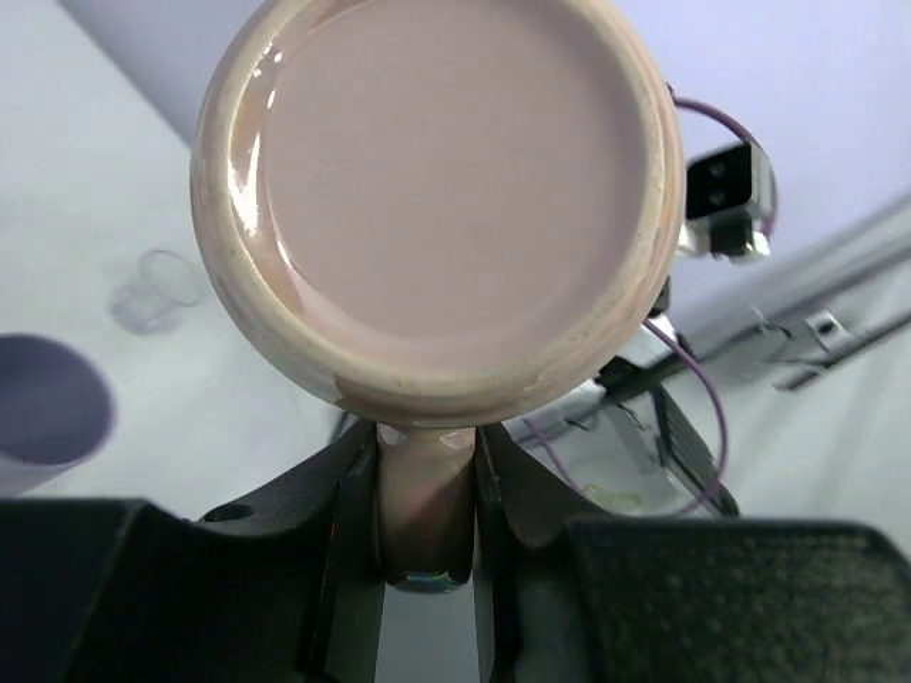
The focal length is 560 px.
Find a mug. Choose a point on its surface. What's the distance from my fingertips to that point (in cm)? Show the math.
Where the fingertips would meet: at (431, 411), depth ~ 14.9 cm
Mug: at (437, 184), depth ~ 8.7 cm
Ahead = object depth - fingertip depth = 8.7 - 14.9 = -6.2 cm
Right of the fingertips ~ 0.3 cm
Down from the fingertips ~ -4.3 cm
Total distance = sqrt(ahead**2 + right**2 + down**2) = sqrt((-6.2)**2 + 0.3**2 + (-4.3)**2) = 7.6 cm
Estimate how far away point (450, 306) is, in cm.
8.7
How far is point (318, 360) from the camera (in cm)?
8.4
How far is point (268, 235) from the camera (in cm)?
8.6
